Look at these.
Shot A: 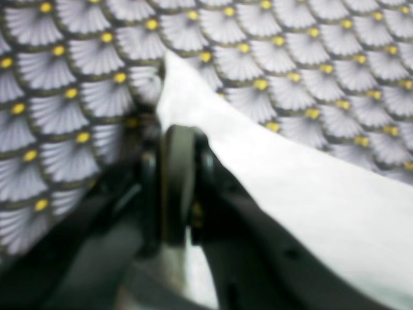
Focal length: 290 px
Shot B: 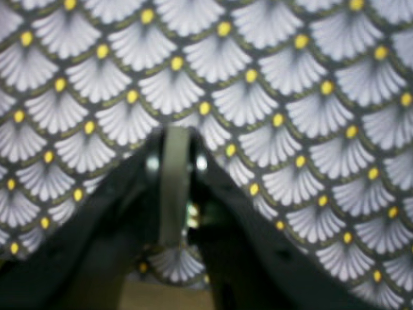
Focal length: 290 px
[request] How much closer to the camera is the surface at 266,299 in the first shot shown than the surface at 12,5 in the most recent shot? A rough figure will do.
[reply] 3 inches
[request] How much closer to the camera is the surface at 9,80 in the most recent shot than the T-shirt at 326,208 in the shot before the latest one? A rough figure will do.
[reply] 1 inch
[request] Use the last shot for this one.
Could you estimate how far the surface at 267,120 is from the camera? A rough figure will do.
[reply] about 6 inches
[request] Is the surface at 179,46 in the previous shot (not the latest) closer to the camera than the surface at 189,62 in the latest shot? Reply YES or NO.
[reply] NO
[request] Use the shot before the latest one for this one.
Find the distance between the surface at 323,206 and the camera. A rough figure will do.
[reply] about 7 inches
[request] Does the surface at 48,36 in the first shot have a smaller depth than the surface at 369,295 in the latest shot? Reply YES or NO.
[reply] YES
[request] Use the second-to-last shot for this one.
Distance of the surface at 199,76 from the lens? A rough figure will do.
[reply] about 7 inches
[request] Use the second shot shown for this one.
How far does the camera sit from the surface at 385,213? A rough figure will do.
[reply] about 7 inches
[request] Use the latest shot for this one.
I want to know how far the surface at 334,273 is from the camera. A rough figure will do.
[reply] about 7 inches
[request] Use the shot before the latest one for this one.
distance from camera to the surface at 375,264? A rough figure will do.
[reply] about 7 inches
